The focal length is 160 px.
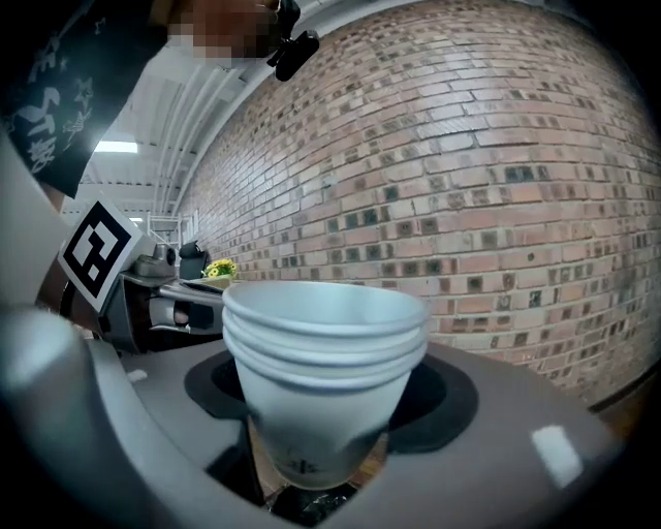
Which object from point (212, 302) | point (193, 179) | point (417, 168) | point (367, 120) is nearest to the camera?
point (212, 302)

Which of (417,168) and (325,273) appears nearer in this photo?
(417,168)

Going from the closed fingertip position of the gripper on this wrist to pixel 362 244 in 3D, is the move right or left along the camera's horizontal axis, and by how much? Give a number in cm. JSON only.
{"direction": "right", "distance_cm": 11.8}

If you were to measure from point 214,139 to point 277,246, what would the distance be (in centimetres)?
167.5

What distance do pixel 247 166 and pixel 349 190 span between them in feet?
2.478

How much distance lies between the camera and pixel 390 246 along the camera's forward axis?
45.1cm

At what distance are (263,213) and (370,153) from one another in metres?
0.578

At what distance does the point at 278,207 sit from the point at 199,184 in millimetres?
1618

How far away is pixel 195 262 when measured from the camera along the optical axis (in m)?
1.241

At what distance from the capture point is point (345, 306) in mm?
107

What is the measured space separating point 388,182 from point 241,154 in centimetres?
103.3

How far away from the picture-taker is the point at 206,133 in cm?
146.2

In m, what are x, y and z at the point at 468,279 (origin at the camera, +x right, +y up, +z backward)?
(0.379, -0.055, -0.339)

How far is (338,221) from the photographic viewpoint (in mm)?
540

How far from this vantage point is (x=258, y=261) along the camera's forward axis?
0.822m

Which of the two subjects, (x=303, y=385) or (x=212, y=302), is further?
(x=212, y=302)

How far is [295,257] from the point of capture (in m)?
0.663

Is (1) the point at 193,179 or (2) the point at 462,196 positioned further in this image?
(1) the point at 193,179

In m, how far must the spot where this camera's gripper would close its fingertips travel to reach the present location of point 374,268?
0.409

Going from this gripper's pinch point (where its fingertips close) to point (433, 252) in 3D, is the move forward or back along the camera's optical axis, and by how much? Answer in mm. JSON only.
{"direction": "forward", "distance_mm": 281}

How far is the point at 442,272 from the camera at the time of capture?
377 mm

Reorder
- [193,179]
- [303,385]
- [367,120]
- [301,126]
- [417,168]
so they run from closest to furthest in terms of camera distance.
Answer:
[303,385], [417,168], [367,120], [301,126], [193,179]

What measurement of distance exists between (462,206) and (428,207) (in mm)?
95

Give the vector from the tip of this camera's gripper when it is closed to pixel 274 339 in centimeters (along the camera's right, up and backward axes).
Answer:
(-1.3, 2.3, 5.4)

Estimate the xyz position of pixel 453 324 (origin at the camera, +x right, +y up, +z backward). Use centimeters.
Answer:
(36.3, -19.0, -36.1)

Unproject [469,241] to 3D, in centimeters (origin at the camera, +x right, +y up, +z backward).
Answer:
(37.6, 4.8, -33.2)

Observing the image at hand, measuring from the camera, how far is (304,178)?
1.987 feet
